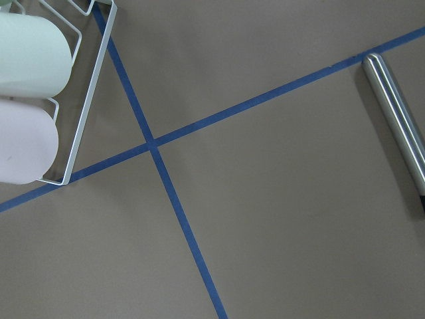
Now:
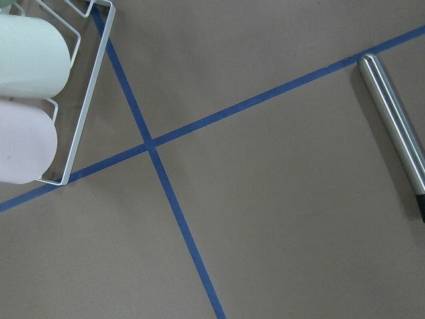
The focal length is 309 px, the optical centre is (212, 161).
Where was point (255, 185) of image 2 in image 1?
[258, 186]
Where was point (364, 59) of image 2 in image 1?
[368, 58]
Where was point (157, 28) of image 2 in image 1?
[159, 27]
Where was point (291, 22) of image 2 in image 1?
[295, 20]
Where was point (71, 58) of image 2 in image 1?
[72, 56]
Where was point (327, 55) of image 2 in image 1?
[330, 54]
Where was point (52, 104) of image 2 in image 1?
[53, 103]
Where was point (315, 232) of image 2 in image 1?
[318, 234]
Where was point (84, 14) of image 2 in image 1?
[85, 13]
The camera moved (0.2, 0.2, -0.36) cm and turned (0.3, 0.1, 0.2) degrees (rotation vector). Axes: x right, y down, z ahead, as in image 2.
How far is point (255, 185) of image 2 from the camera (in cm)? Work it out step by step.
Same point in image 1: (258, 186)
Lens distortion: small
Corrected for the turn = (258, 186) rotated by (-0.3, -0.1, -0.2) degrees = (258, 187)
Shift in x = 258 - 255 = 3 px, too small to triangulate
Depth ~ 37.2 cm
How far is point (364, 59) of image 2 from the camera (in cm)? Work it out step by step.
Same point in image 1: (368, 58)
Lens distortion: small
Corrected for the turn = (368, 58) rotated by (-0.3, -0.1, -0.2) degrees = (367, 59)
Shift in x = 367 - 364 = 3 px, too small to triangulate
Depth ~ 36.2 cm
